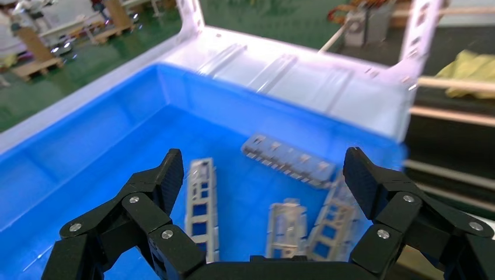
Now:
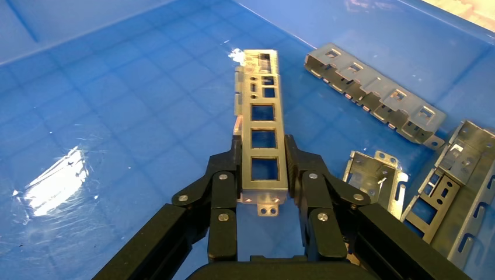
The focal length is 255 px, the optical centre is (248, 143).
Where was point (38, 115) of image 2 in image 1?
hidden
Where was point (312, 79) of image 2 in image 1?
[250, 159]
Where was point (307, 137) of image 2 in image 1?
[253, 202]
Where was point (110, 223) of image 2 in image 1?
out of view
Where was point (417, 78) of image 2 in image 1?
[312, 146]
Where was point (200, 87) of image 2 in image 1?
hidden
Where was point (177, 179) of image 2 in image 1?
hidden
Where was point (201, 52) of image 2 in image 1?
hidden
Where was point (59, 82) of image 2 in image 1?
[79, 206]
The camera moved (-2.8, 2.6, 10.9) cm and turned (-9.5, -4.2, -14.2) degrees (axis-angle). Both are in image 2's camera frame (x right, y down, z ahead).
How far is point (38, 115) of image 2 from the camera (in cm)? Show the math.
Match in image 1: hidden, so can't triangulate
Depth by eye ~ 18.7 cm
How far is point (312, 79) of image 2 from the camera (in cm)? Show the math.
Match in image 1: (250, 159)
Lens distortion: small
Corrected for the turn = (250, 159) rotated by (9.5, 4.2, 14.2) degrees = (270, 119)
Parallax in x = 270 - 312 = -42 px
Pixels from centre = 270 - 248 = 22 px
Depth = (focal length * move right - pixels from centre * move ahead) / parallax = (255 * (-2.8) - 22 * 10.9) / (-42) = (-714 - 239.8) / (-42) = -953.8 / (-42) = 22.7 cm
